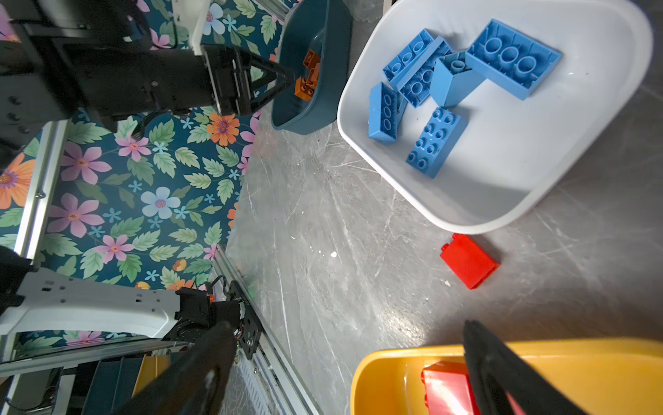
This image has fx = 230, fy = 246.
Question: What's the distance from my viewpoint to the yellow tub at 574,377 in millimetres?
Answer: about 160 mm

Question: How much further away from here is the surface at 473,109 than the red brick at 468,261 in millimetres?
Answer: about 34 mm

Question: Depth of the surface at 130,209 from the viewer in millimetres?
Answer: about 634 mm

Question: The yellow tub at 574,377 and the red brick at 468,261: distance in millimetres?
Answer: about 94 mm

